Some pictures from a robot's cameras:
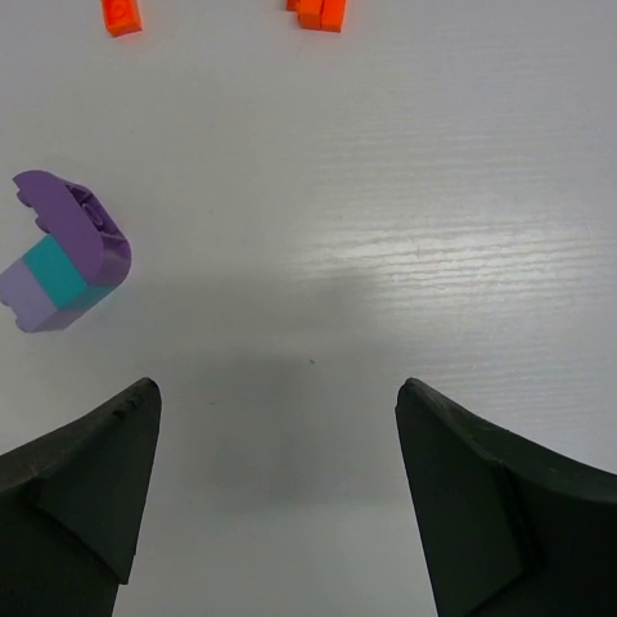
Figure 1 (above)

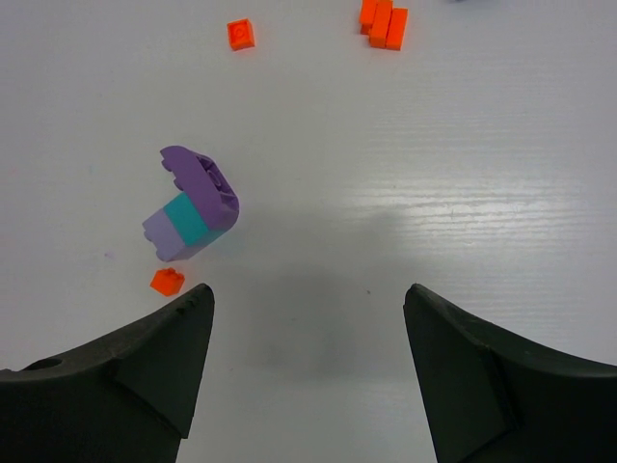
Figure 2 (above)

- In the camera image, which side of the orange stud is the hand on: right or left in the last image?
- right
